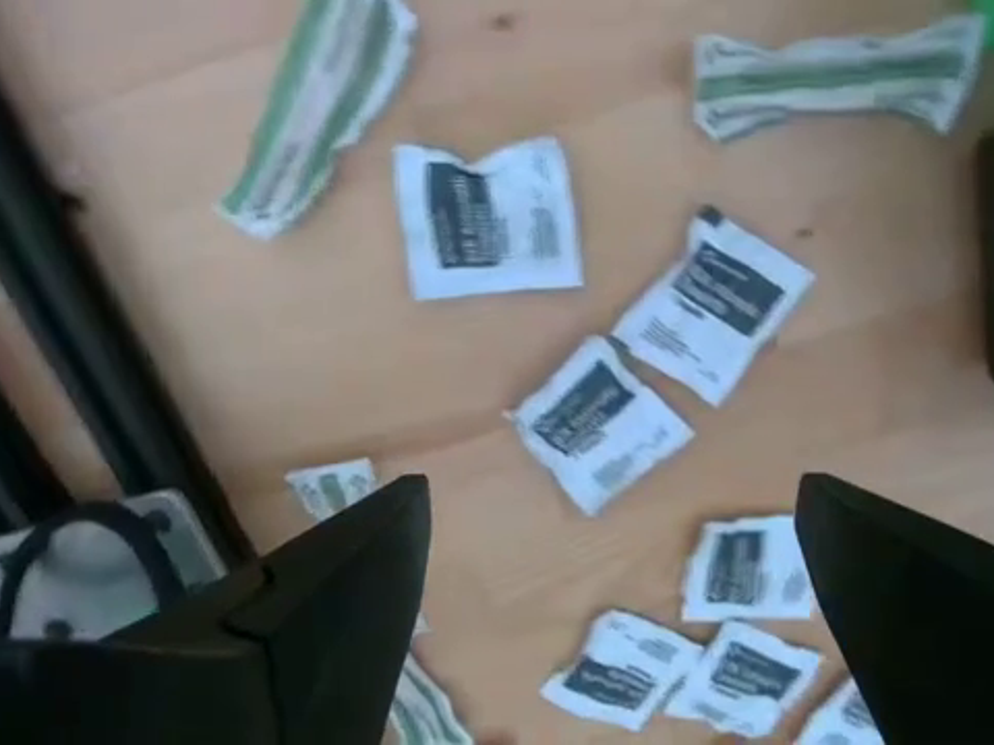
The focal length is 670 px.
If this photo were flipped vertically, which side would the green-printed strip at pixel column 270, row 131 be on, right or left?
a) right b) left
b
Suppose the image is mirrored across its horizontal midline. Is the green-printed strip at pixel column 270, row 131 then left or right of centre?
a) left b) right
a
